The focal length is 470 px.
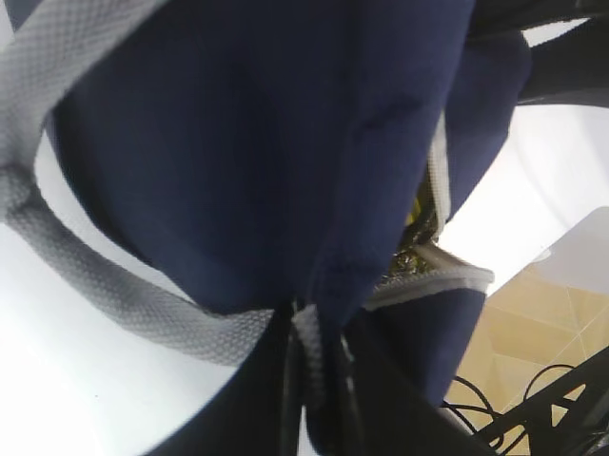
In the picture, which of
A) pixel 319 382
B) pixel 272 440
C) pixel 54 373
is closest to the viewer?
pixel 272 440

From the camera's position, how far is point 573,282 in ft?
3.946

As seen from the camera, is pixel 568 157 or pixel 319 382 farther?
pixel 568 157

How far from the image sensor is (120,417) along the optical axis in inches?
10.38

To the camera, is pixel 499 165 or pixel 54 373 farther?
pixel 499 165

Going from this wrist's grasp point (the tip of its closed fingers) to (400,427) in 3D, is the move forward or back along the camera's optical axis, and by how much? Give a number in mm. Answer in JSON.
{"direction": "back", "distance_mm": 54}

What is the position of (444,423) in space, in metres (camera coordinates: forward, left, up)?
(0.069, -0.020, -0.031)

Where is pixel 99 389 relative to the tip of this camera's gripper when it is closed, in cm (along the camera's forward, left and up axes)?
(13.7, 11.4, -6.5)

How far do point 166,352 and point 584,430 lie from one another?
43.1 centimetres

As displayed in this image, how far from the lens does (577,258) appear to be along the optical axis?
1.086 m

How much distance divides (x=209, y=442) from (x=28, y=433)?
23.6 cm

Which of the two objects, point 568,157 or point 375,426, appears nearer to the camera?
point 375,426

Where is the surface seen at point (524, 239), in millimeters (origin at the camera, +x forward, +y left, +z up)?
(410, -192, -24)

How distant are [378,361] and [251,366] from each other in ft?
0.077

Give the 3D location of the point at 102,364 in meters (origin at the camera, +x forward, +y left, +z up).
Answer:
(0.257, 0.110, -0.083)

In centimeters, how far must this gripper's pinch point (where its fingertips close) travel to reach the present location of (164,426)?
19.9

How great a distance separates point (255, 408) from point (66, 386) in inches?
8.72

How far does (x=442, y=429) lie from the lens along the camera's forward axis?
6.7 cm

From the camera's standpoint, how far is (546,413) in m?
0.524

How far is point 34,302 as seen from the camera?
0.786ft

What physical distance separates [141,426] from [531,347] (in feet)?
5.172

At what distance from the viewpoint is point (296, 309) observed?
0.109m

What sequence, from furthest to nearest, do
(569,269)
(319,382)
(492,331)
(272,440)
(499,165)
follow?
(492,331) → (569,269) → (499,165) → (319,382) → (272,440)

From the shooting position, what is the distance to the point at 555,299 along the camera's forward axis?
154.6 cm

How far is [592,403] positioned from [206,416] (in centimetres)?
53.9

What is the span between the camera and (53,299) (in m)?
0.244

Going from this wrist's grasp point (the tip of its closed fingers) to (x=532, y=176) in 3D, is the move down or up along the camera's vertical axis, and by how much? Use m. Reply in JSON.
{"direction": "up", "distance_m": 0.063}
